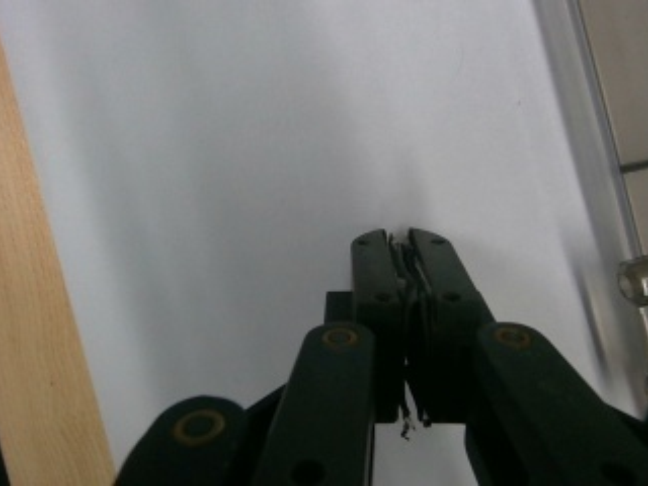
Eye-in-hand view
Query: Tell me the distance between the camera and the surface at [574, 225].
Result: Measured from the camera, the surface at [574, 225] is 10.2cm away.
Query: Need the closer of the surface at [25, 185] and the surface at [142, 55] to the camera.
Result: When the surface at [25, 185] and the surface at [142, 55] are compared by distance to the camera, the closer is the surface at [142, 55].
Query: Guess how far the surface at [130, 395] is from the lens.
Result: In camera coordinates, the surface at [130, 395] has a depth of 12.3cm.
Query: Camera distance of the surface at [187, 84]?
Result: The z-distance from the camera to the surface at [187, 84] is 11.6cm.
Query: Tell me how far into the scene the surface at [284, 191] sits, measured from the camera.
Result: The distance from the camera to the surface at [284, 191] comes out to 11.3cm.
